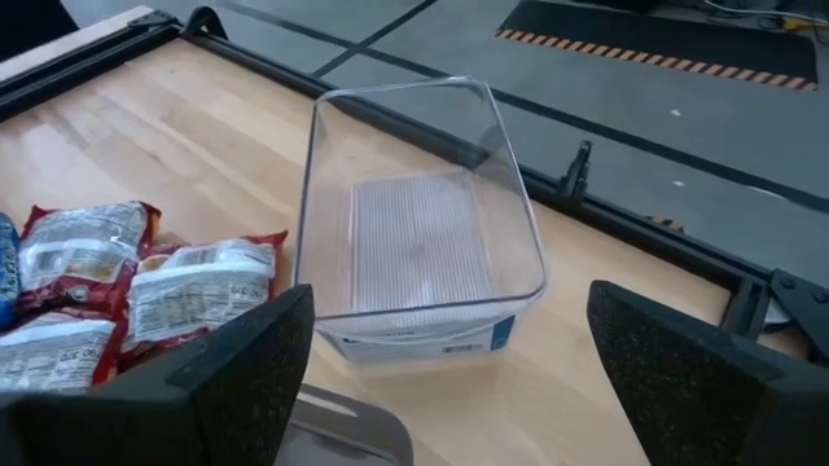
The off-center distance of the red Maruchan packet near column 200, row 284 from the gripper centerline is 7.1 inches to the left.
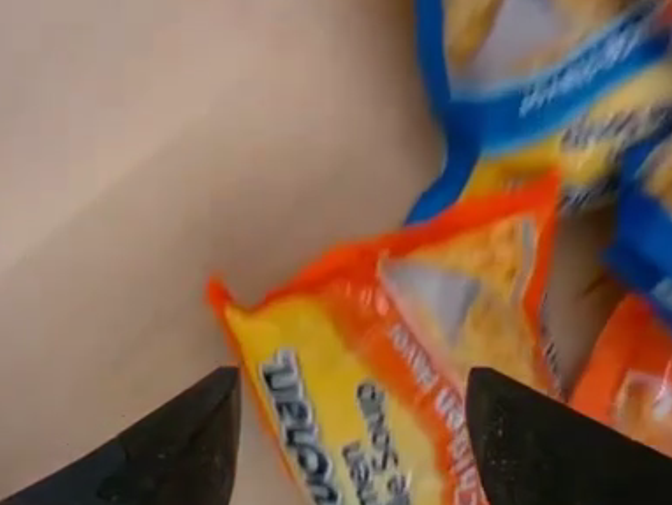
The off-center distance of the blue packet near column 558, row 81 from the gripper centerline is 2.7 inches to the right.
